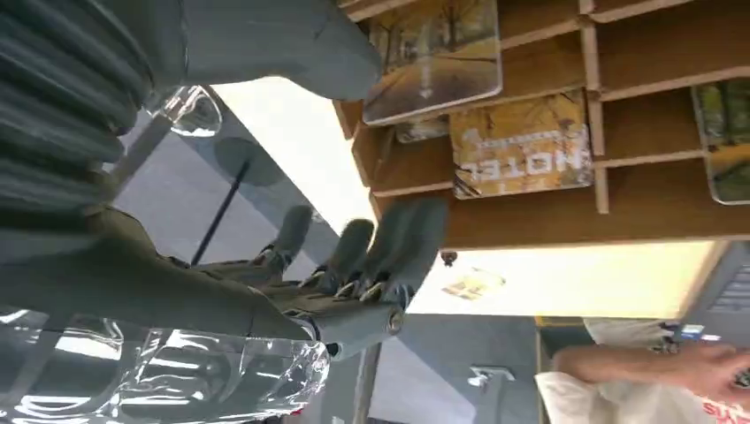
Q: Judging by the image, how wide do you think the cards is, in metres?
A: 0.053
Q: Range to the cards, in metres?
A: 0.156
